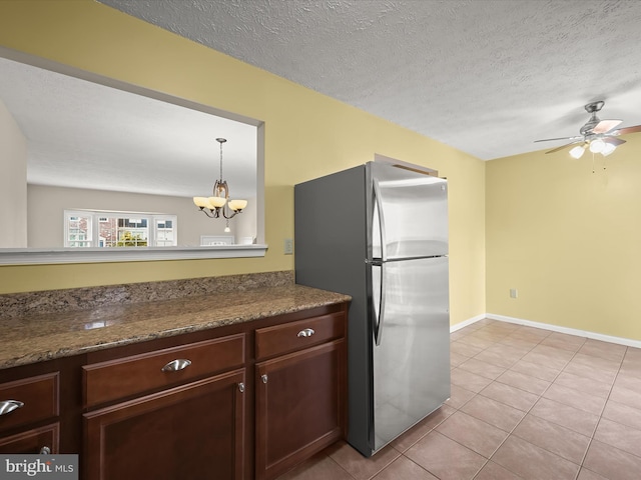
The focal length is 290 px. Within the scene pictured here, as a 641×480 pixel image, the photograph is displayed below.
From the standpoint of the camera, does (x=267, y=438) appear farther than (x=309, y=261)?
No

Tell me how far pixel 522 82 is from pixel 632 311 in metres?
2.95

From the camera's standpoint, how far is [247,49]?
1.79 m

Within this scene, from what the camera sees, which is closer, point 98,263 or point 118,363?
point 118,363

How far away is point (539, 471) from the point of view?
151 cm

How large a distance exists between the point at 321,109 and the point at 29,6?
1.67 meters

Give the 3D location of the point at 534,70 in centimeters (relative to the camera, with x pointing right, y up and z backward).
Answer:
(149, 118, -201)

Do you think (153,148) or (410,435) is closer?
(410,435)

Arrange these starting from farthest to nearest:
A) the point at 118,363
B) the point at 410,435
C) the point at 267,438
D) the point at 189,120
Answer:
the point at 189,120 > the point at 410,435 > the point at 267,438 > the point at 118,363

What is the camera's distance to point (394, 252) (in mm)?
1682

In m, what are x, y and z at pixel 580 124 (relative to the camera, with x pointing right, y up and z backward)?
(2.65, 1.18, -2.93)

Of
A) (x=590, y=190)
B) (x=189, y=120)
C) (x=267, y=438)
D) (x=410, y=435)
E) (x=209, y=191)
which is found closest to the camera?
(x=267, y=438)

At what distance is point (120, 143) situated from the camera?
3457 millimetres

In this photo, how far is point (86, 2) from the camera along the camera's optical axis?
1427 millimetres

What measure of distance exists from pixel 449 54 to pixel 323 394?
2.21 meters

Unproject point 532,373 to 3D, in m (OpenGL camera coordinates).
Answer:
(1.90, -1.20, -2.59)

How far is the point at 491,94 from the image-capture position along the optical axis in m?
2.36

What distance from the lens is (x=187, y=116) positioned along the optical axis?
2752 millimetres

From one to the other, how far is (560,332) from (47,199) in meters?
9.10

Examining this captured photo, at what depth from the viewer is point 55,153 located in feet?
12.5

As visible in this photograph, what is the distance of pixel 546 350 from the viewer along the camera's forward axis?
3.10 metres

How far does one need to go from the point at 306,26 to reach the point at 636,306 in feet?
14.2

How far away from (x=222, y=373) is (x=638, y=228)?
4364mm
